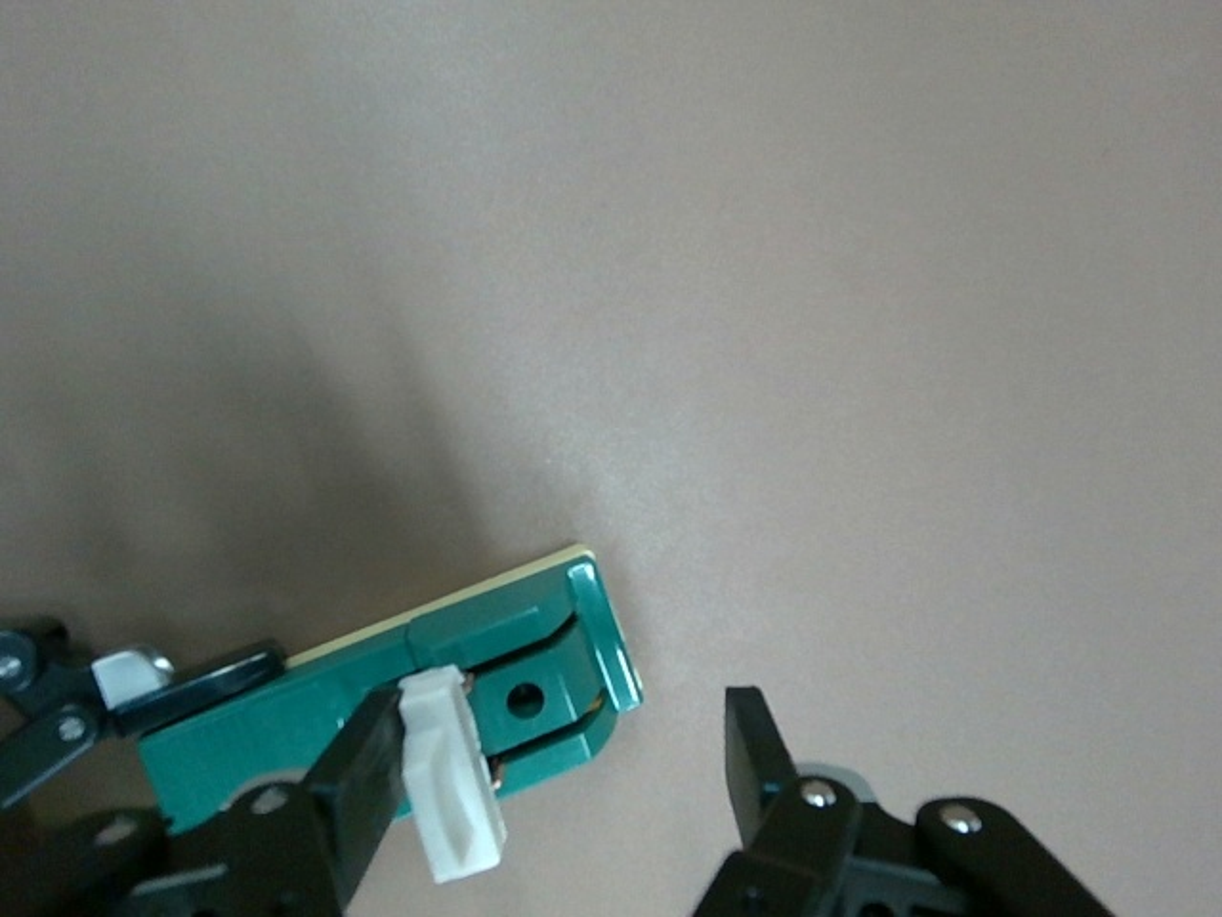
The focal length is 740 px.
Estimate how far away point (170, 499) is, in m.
0.202
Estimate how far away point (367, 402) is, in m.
0.211
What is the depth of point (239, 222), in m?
0.204
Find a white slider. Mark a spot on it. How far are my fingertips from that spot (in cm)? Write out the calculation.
Where the fingertips would meet: pixel (567, 730), depth ≈ 16.4 cm
White slider: pixel (449, 774), depth ≈ 14.3 cm
Forward = object depth - fingertip depth = 14.3 - 16.4 = -2.1 cm
Right of the fingertips ≈ -2.1 cm
Down from the fingertips ≈ 0.1 cm
Total distance = √(forward² + right² + down²) = √((-2.1)² + (-2.1)² + 0.1²) = 3.0 cm
